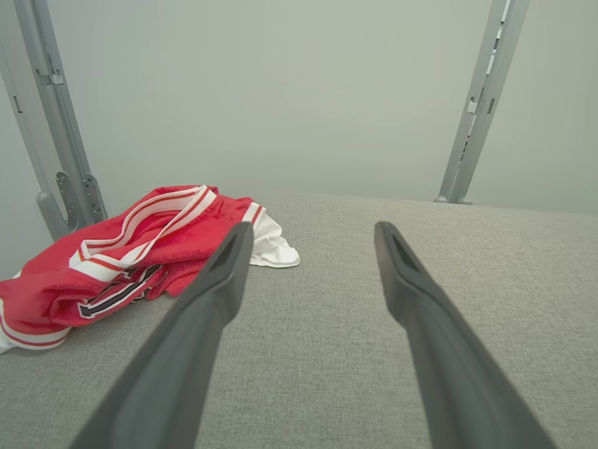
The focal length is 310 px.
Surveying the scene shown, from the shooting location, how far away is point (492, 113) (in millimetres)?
707

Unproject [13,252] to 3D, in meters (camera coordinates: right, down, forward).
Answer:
(-0.608, 0.061, 0.639)

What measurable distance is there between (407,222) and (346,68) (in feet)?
1.418

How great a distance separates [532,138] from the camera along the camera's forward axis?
0.727 m

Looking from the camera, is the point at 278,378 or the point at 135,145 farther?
the point at 135,145

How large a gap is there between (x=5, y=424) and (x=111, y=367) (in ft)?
0.227

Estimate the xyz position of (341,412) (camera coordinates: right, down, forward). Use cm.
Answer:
(2.9, 12.8, 20.9)

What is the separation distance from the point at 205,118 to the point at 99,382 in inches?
25.70

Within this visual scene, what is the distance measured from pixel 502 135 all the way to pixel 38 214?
1.128 metres

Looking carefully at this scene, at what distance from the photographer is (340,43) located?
0.649 meters

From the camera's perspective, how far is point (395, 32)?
0.632 m

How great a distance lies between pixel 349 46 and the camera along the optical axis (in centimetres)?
65.1

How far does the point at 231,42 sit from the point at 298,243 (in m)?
0.537

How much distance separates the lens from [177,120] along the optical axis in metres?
0.753

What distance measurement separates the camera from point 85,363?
0.763ft

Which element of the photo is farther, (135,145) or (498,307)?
(135,145)

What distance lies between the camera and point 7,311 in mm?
222

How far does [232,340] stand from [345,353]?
0.300 ft

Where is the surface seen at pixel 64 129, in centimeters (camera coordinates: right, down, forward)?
(-59.9, -24.3, 76.6)

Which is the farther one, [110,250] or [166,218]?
[166,218]

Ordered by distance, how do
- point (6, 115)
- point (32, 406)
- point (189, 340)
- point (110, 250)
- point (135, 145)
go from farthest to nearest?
point (135, 145), point (6, 115), point (110, 250), point (32, 406), point (189, 340)

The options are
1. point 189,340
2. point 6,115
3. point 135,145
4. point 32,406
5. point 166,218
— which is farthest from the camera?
point 135,145

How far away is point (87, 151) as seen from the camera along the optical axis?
0.806m
